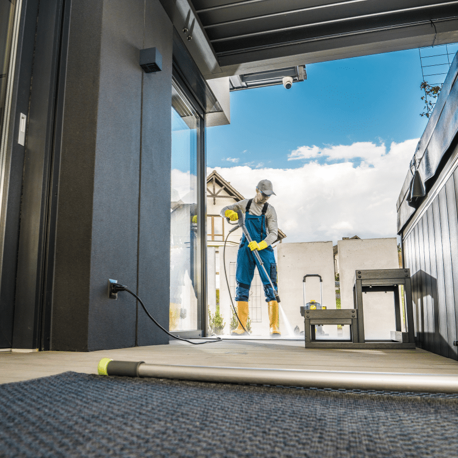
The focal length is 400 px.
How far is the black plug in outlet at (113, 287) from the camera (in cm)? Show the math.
Endpoints: (114, 279), (114, 299)
True span ≈ 9.4 cm
Span in the image = 299 - 279 = 20 px
Distance from the camera = focal length × true span / span in the image = 400 × 9.4 / 20 = 188.0 cm
